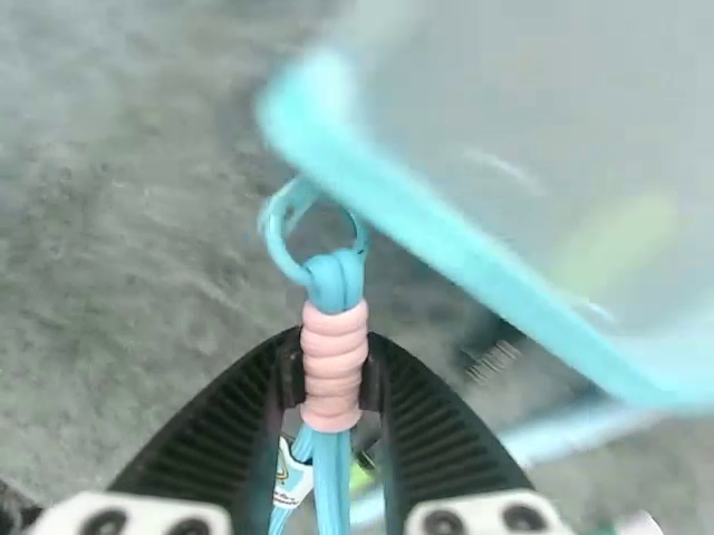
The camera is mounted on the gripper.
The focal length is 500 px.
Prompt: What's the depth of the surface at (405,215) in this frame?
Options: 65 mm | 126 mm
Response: 126 mm

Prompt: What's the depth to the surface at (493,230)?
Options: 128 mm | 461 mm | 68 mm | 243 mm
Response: 128 mm

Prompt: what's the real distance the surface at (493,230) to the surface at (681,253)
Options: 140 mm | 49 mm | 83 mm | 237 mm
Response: 49 mm

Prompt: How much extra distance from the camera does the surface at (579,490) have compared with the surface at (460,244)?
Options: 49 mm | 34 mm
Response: 49 mm

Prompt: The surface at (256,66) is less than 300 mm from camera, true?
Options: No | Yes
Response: Yes

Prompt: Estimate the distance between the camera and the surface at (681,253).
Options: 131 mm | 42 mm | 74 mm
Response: 131 mm

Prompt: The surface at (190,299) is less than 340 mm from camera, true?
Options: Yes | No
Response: Yes

